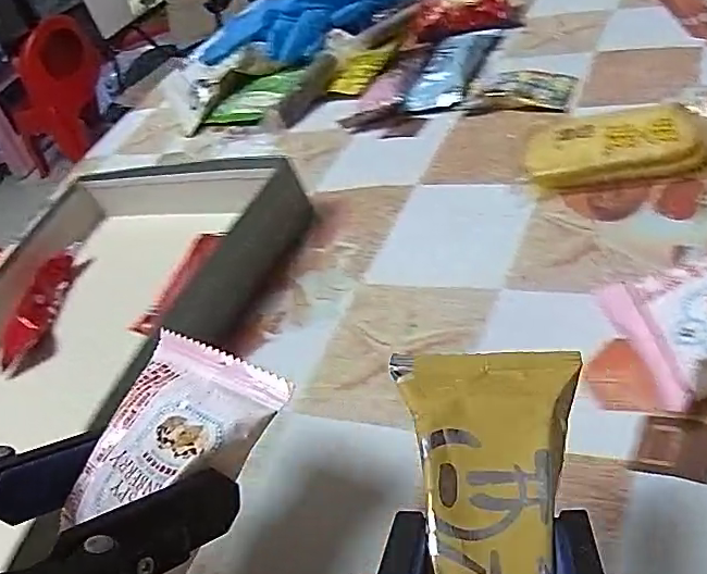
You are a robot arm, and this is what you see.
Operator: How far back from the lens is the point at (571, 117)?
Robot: 286 millimetres
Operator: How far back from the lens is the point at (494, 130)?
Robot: 329 millimetres
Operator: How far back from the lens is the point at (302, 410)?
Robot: 243 millimetres
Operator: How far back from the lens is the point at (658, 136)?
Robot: 252 millimetres
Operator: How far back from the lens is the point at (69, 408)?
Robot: 306 millimetres
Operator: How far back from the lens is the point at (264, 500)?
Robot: 220 millimetres
